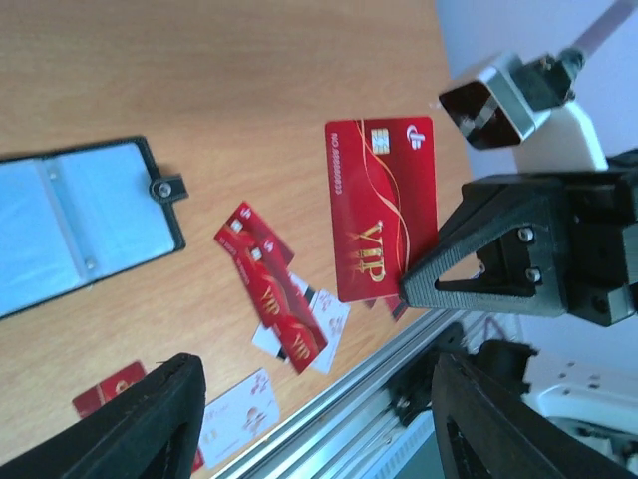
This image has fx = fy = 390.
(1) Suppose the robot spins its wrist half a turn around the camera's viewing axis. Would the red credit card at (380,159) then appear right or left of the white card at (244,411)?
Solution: Left
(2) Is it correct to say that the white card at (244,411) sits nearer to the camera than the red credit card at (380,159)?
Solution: No
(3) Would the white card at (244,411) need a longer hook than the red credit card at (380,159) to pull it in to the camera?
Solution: Yes
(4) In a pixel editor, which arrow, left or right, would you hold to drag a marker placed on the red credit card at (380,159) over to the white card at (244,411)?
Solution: Left
